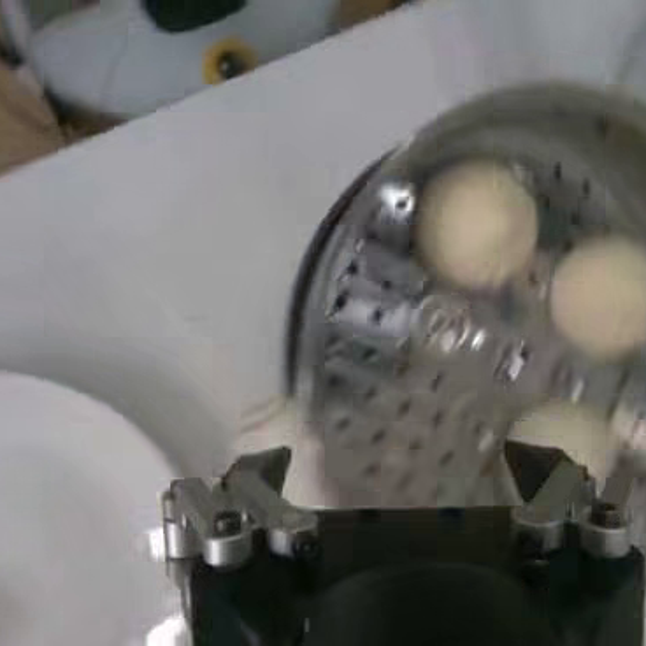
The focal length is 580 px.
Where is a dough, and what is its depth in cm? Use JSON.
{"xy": [476, 220], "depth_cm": 32.3}
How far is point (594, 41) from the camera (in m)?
0.554
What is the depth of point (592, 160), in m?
0.385
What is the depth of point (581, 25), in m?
0.550
